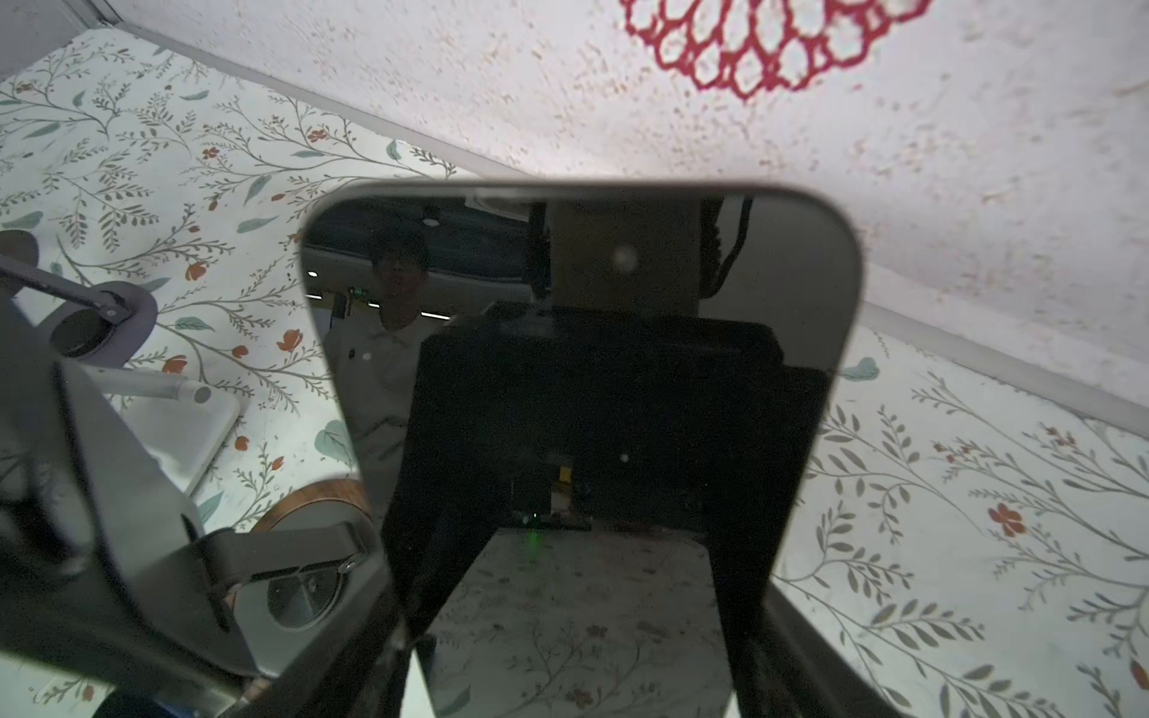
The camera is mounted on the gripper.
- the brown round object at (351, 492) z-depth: 21 cm.
